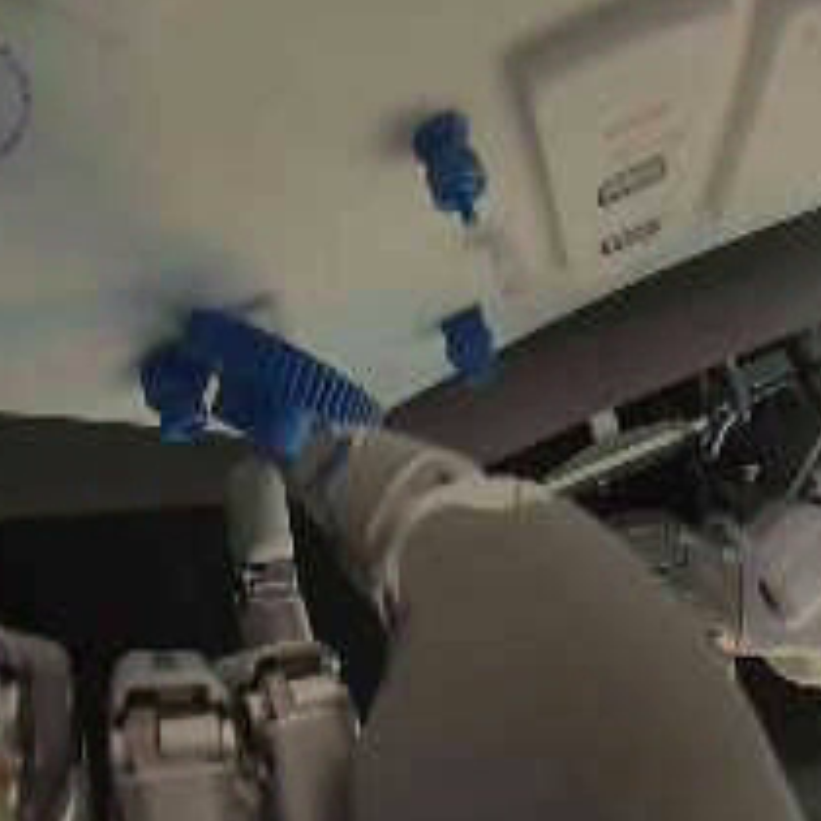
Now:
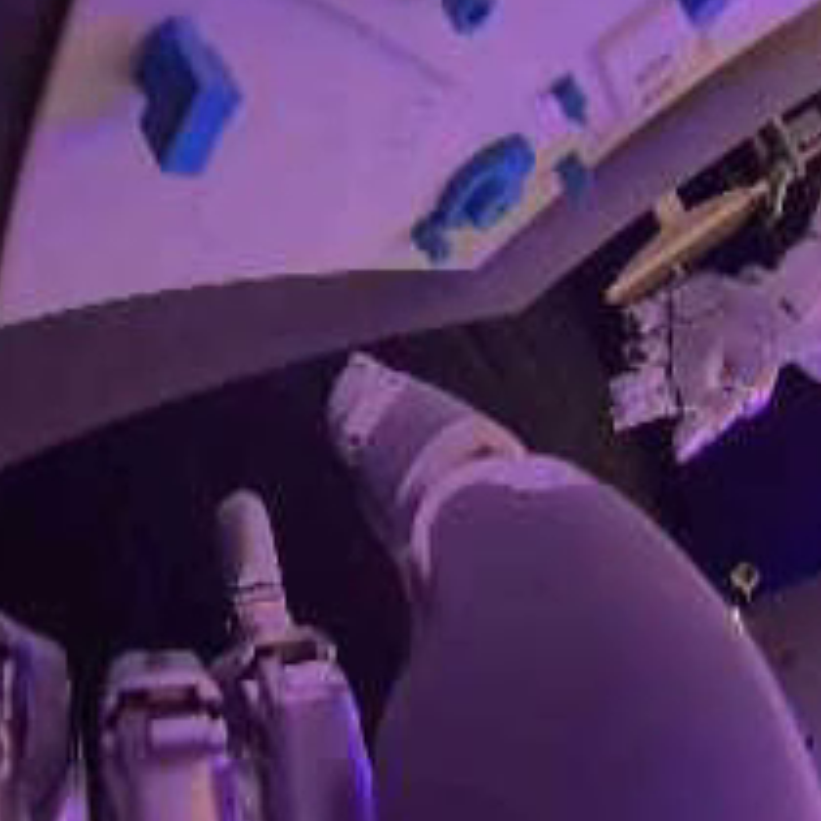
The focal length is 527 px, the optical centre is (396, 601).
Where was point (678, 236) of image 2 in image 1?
[603, 456]
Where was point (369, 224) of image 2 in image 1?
[22, 341]
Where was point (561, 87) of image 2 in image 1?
[433, 133]
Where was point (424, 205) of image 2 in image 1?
[151, 324]
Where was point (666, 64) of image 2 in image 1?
[654, 180]
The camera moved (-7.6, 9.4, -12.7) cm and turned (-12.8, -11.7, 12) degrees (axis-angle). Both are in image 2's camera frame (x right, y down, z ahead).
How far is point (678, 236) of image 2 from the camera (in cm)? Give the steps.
Same point in image 1: (603, 456)
Lens distortion: too large to triangulate
Depth by eye ~ 137.1 cm
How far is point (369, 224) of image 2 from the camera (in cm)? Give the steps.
Same point in image 1: (22, 341)
Lens distortion: too large to triangulate
Depth by eye ~ 24.9 cm
